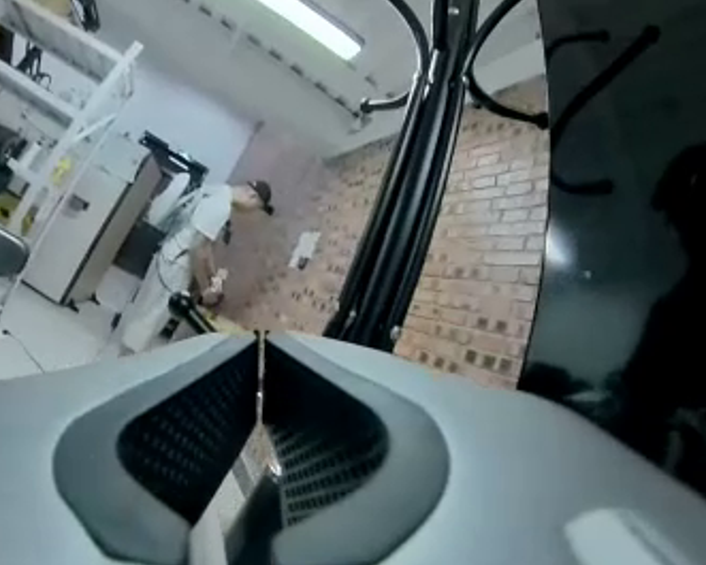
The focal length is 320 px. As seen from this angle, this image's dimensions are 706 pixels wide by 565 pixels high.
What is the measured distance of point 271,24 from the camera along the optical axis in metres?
1.750

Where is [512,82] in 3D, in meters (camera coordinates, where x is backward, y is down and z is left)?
(-1.363, -0.904, -0.847)

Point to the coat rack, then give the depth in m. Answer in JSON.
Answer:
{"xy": [431, 133], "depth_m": 0.261}

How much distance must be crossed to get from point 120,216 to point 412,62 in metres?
2.879

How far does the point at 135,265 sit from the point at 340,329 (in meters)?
4.158

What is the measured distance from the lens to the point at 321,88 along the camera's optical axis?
2.349m

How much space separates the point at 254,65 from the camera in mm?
2041

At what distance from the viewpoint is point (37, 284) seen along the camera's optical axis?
2.075 m

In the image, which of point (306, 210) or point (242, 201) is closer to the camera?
point (242, 201)

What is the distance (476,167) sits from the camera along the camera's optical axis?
1422mm

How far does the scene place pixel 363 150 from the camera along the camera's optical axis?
227.9 cm

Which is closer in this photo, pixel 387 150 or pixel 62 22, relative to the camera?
pixel 62 22

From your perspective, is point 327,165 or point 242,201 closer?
point 242,201

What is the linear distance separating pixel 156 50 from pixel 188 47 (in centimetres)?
37.3

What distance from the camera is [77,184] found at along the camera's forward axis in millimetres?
2119

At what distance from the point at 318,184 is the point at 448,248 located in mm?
1583

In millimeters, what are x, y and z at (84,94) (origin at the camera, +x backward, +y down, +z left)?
(-1180, -992, 1515)

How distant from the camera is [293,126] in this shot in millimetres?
2415
